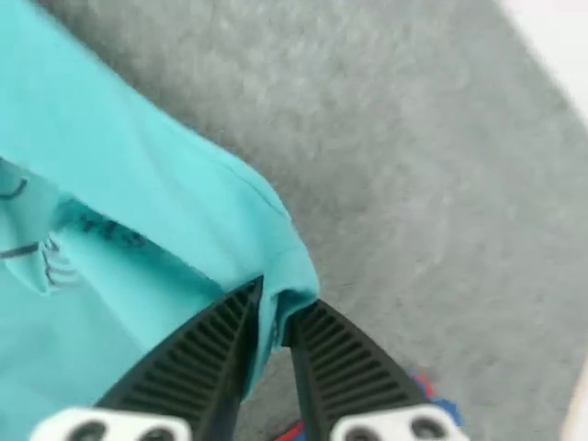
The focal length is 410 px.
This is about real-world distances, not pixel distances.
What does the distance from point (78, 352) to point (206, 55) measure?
15.9cm

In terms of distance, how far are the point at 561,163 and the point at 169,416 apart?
407 millimetres

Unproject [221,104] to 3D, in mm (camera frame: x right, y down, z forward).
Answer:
(-45, -65, 230)

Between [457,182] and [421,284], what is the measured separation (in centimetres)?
8.4

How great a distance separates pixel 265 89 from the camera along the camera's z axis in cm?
24.2

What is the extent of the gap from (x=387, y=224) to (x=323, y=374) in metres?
0.203

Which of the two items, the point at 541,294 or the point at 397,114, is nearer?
the point at 397,114

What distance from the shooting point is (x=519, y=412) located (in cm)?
35.8

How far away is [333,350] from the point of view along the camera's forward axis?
0.332ft

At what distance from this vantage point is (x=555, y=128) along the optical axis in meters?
0.373

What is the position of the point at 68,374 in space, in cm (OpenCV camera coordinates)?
(-9.5, 6.2, 16.8)

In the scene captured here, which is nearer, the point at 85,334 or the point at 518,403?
the point at 85,334

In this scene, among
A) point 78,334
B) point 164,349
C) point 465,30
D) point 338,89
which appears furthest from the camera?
point 465,30

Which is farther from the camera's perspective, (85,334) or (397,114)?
(397,114)

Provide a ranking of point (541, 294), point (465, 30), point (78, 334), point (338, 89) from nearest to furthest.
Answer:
point (78, 334)
point (338, 89)
point (465, 30)
point (541, 294)

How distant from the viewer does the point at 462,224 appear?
32.1cm

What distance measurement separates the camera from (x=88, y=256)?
15.9 centimetres

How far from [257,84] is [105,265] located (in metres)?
0.135

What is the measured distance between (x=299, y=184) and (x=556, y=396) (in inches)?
12.82

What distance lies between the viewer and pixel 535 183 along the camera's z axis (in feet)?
1.186

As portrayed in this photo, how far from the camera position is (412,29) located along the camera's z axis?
29.3 cm

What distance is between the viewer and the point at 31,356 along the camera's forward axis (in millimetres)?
165

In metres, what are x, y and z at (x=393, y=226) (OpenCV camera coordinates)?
(0.063, 0.004, 0.290)
